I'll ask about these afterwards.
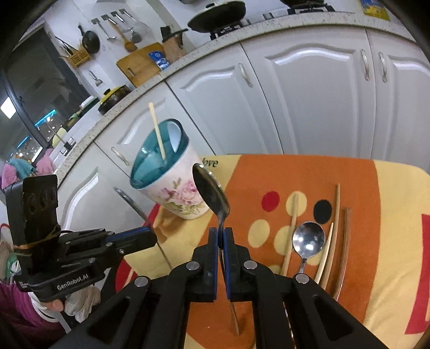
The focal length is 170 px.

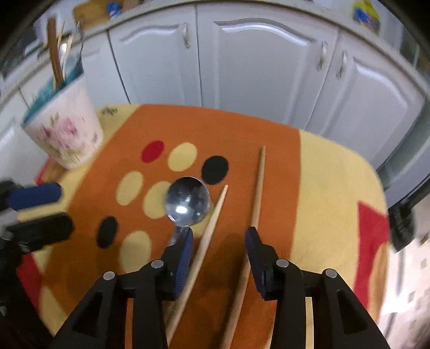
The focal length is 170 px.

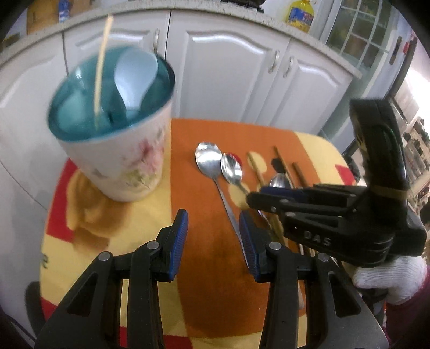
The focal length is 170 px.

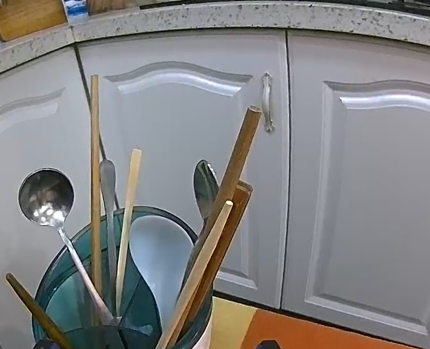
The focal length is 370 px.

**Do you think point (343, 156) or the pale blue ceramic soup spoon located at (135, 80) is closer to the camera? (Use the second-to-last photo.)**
The pale blue ceramic soup spoon located at (135, 80)

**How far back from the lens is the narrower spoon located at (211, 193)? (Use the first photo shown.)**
About 11.3 centimetres

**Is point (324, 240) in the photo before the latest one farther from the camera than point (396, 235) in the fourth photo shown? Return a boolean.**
False

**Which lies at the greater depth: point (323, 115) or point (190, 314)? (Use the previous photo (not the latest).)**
Point (323, 115)

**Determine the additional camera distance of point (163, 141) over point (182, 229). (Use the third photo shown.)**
About 4.7 centimetres

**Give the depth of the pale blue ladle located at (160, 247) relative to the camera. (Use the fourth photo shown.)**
About 25.1 centimetres

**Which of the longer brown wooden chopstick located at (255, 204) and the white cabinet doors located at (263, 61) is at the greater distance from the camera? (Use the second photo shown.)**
The white cabinet doors

